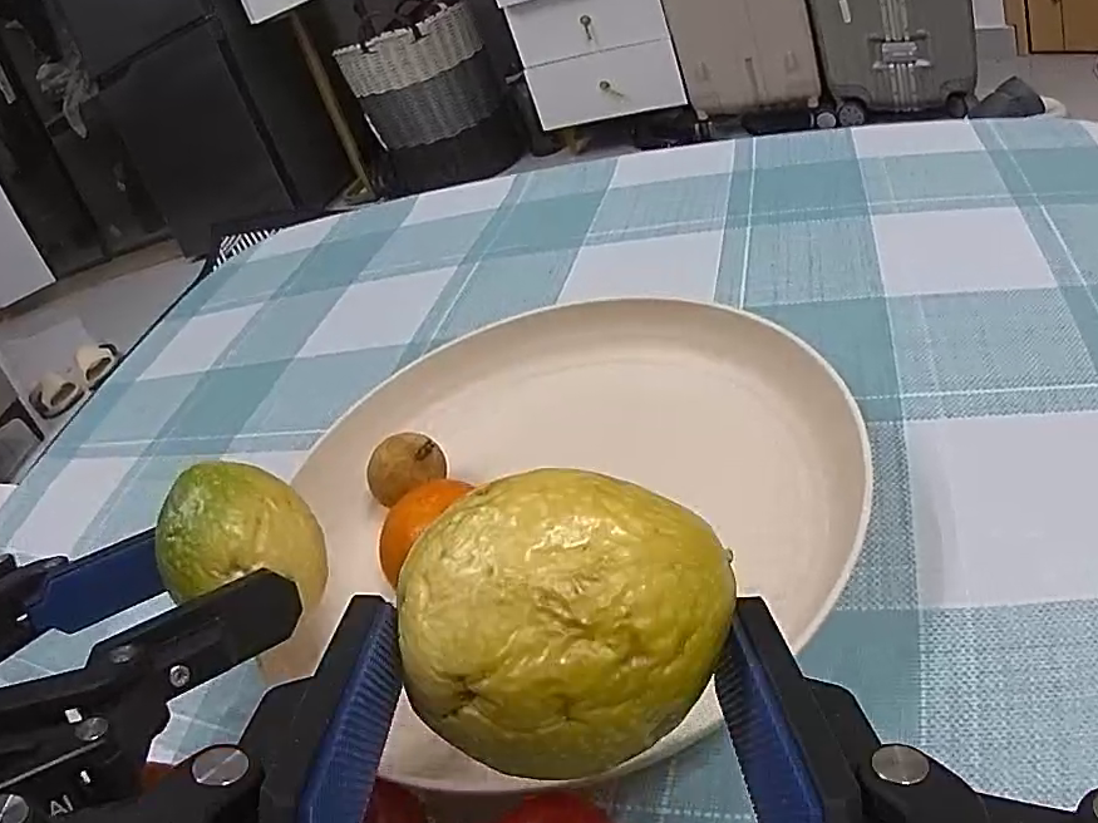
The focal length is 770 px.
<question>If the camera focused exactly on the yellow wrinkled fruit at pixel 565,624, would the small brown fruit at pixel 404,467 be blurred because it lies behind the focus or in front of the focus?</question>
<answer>behind the focus</answer>
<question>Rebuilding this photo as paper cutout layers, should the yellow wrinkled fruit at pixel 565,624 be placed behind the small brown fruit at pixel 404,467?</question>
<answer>no</answer>
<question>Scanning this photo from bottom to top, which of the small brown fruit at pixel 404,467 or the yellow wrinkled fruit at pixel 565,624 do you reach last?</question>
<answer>the small brown fruit</answer>
